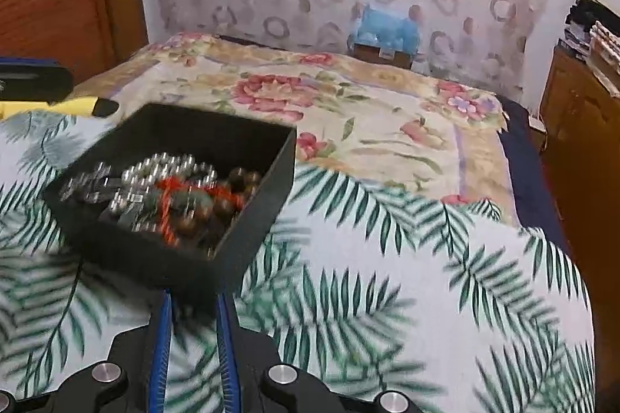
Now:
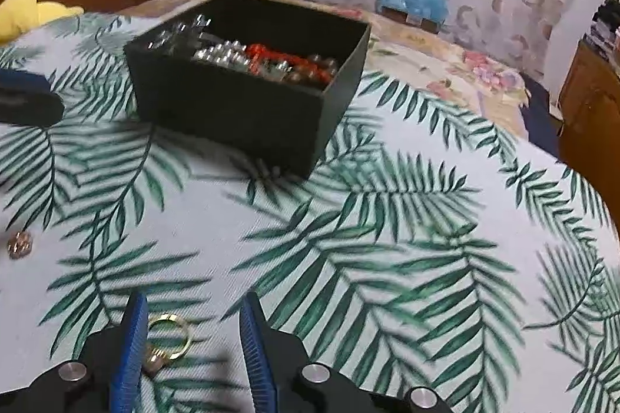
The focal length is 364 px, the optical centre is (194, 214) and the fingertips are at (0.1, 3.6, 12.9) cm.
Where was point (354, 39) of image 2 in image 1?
[278, 144]
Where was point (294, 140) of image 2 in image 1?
[202, 284]
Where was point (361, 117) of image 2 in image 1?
[287, 232]
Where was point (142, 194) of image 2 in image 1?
[66, 338]
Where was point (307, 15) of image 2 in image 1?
[234, 122]
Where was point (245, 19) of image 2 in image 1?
[174, 129]
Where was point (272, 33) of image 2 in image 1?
[202, 139]
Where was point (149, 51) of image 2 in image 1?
[61, 203]
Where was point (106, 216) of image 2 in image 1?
[37, 359]
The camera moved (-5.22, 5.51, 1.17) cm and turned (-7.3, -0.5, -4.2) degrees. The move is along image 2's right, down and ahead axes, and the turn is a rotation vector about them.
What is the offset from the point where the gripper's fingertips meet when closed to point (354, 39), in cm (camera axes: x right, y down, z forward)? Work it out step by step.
In image 1: (278, 144)
Lens distortion: too large to triangulate
Estimated depth: about 22.7 cm
Right of the camera: about 11.8 cm
Down from the camera: about -12.9 cm
Offset = (right, down, depth) - fingertips = (11.8, -12.9, 22.7) - (0.1, 3.6, 12.9) = (11.7, -16.5, 9.8) cm
If I closed now, would that point be between the fingertips? no
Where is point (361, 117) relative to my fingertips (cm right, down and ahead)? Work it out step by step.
In image 1: (287, 232)
Lens distortion: too large to triangulate
Estimated depth: about 23.4 cm
Right of the camera: about 11.9 cm
Down from the camera: about -6.9 cm
Offset = (right, down, depth) - fingertips = (11.9, -6.9, 23.4) - (0.1, 3.6, 12.9) = (11.8, -10.5, 10.5) cm
If I closed now, would that point be between the fingertips? no
